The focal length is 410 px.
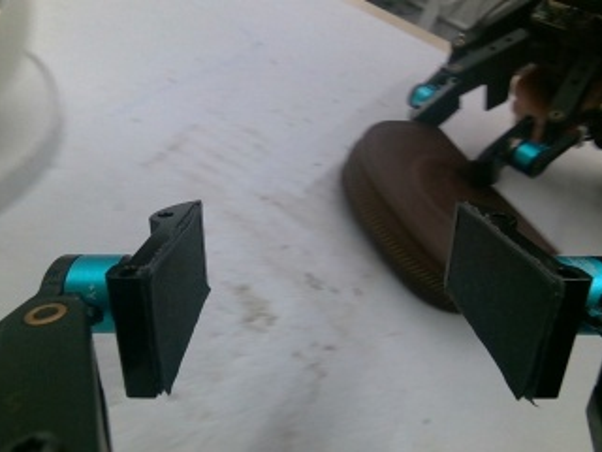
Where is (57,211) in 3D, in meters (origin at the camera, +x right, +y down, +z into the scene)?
(-0.099, -0.006, 0.162)

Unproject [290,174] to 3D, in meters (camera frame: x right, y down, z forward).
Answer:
(-0.006, -0.028, 0.224)

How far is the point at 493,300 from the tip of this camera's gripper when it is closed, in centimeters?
4.3

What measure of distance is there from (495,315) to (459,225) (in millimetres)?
27

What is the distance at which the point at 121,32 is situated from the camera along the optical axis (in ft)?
0.893

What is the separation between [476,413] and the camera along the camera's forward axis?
0.158 m

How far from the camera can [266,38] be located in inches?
13.17

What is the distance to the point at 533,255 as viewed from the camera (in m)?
0.079

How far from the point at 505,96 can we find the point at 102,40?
268mm

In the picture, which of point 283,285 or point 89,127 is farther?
point 89,127

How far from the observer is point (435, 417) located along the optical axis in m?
0.152

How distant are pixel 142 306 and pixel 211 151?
0.155 m

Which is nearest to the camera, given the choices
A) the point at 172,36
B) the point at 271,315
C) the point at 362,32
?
the point at 271,315

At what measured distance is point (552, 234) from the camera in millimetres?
263

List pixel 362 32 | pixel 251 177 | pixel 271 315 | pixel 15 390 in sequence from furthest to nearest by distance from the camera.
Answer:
pixel 362 32 → pixel 251 177 → pixel 271 315 → pixel 15 390

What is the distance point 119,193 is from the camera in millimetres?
178

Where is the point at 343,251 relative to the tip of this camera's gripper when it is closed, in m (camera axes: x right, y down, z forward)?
(0.013, 0.005, 0.082)

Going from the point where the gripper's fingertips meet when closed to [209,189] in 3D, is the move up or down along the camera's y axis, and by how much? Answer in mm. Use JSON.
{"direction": "up", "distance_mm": 25}

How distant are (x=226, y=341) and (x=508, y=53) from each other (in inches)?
9.16

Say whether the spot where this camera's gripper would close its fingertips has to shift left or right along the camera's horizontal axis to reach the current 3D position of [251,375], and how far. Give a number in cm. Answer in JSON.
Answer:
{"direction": "left", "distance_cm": 2.4}

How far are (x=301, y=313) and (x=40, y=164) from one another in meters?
0.128

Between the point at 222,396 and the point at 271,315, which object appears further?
the point at 271,315

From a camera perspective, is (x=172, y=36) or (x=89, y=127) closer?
(x=89, y=127)

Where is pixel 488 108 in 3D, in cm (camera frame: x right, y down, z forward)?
(13.1, -8.2, 28.7)

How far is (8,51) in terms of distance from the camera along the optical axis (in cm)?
13.1

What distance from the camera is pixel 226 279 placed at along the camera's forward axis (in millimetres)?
165

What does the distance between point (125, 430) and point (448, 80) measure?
24.4cm
